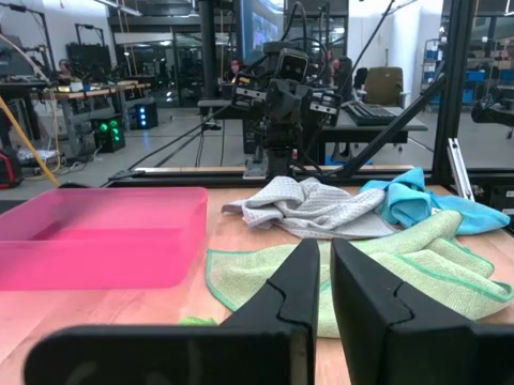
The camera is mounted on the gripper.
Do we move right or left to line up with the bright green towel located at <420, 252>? Right.
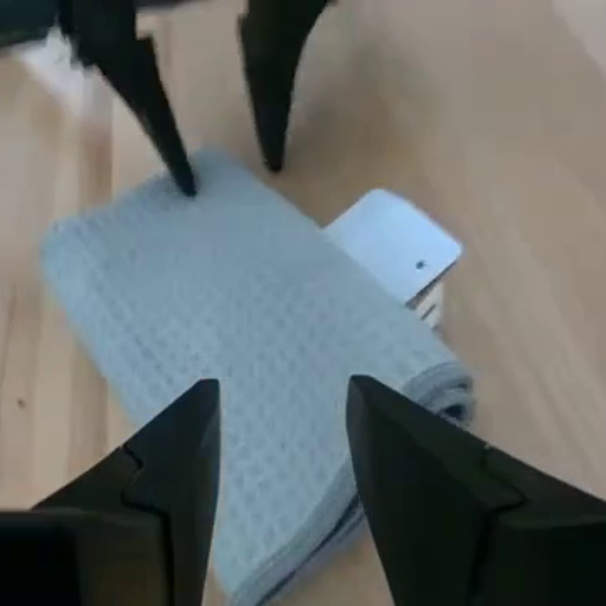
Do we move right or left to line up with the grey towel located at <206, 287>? Left.
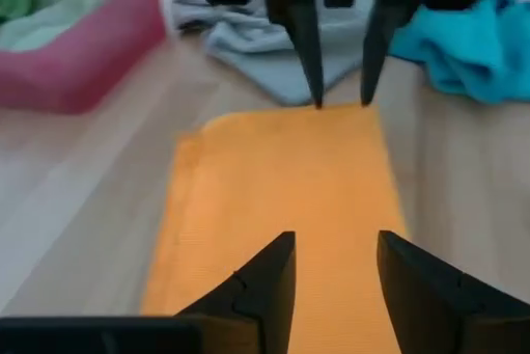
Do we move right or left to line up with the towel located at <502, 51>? Right.
